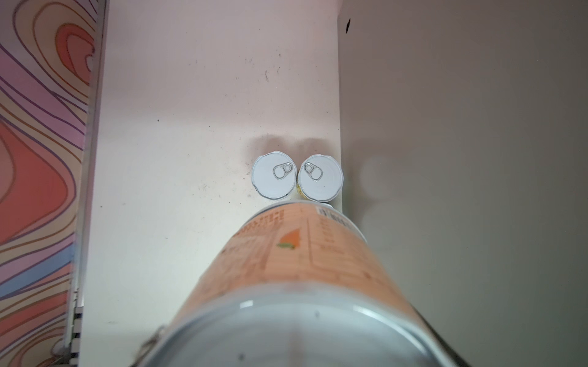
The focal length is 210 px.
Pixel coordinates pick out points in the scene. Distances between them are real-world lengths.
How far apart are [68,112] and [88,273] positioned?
0.931 ft

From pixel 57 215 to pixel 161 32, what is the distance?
14.79 inches

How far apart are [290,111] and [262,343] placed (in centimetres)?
38.5

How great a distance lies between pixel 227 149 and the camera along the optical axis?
0.39 m

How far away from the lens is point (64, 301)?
1.233 feet

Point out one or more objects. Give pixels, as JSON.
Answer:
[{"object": "orange can", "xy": [305, 264]}]

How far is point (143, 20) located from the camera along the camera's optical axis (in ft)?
1.33

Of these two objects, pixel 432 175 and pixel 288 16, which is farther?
pixel 288 16

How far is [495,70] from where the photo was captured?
0.12 metres

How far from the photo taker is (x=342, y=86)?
0.40 meters

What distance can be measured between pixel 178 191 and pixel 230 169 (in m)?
0.10

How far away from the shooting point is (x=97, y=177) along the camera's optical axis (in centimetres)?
37.0

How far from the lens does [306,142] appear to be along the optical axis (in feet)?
1.32

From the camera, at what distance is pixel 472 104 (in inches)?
5.37

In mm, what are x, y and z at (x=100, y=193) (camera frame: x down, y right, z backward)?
(23, -350, -368)

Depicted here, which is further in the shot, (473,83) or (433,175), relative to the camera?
(433,175)

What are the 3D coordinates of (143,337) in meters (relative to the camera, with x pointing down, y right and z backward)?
(0.250, -0.258, -0.348)

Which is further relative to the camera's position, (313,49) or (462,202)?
(313,49)
